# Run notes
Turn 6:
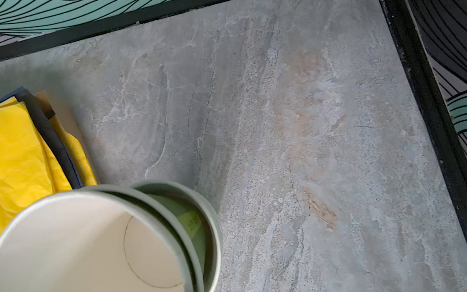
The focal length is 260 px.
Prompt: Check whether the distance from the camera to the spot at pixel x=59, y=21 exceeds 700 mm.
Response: Nope.

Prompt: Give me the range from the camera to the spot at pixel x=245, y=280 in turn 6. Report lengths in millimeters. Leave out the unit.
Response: 321

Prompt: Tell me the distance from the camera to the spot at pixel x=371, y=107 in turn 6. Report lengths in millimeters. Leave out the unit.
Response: 380

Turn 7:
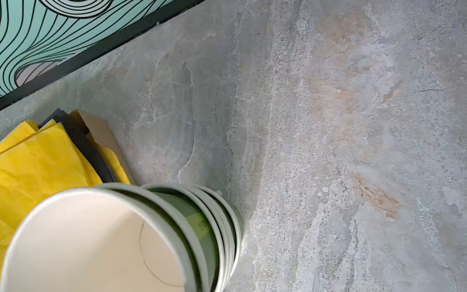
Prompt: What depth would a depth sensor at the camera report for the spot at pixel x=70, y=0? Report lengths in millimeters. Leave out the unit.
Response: 353

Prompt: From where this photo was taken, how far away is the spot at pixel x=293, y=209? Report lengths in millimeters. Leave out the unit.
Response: 317

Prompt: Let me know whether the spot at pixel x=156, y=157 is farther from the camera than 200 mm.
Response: Yep.

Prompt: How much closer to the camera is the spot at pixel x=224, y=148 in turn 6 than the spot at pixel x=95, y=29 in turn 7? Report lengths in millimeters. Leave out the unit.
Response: 56

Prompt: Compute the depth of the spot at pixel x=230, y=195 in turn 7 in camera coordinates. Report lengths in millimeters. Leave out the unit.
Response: 332

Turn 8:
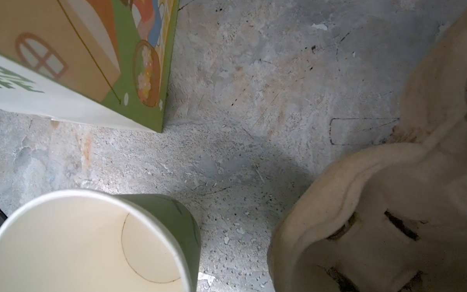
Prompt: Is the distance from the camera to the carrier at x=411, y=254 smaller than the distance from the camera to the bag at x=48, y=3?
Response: Nope.

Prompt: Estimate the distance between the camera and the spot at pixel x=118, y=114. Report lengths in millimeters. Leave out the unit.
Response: 143

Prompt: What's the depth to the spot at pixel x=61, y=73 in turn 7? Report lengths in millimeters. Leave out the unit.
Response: 436

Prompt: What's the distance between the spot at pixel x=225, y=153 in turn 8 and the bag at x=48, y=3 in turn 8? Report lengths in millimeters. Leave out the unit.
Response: 148

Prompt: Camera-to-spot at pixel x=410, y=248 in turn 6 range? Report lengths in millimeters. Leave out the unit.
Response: 343

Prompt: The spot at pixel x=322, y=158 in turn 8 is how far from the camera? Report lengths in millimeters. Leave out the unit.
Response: 209

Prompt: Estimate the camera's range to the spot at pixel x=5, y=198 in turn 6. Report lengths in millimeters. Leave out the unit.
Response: 274

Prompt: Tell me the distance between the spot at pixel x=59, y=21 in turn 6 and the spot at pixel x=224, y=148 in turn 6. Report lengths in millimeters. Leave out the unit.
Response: 331

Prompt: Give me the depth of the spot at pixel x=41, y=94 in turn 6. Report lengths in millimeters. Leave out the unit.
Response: 298

